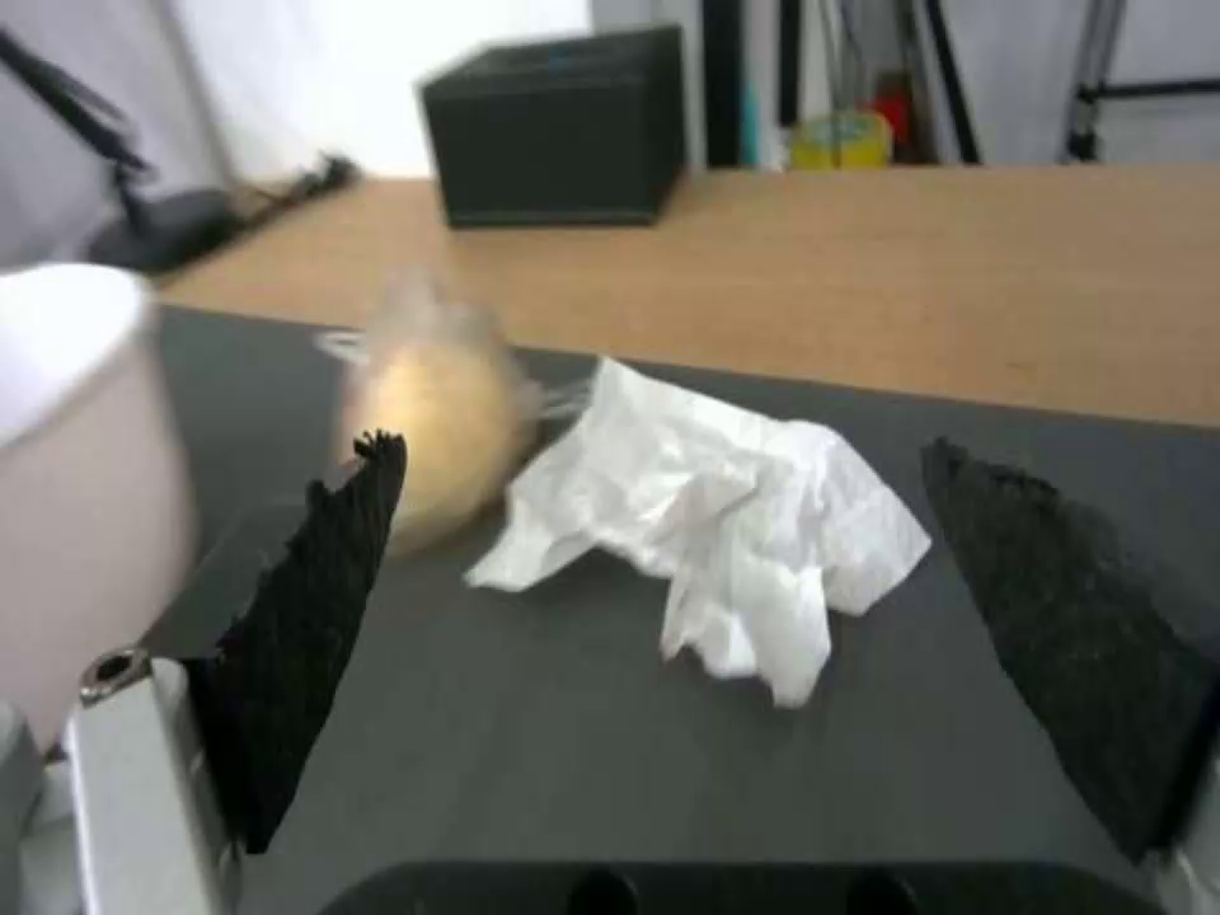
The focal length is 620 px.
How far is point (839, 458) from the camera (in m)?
0.241
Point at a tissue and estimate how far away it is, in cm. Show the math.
Position in the image: (769, 525)
Opposite edges: (534, 461), (881, 596)
Size in pixels = sqrt((881 - 534)**2 + (596 - 461)**2) = 372 px
Physical size ~ 14.4 cm
Depth = focal length * physical size / size in pixels = 620 * 14.4 / 372 = 24.0 cm
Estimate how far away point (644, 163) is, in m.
0.475
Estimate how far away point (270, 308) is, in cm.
47.9
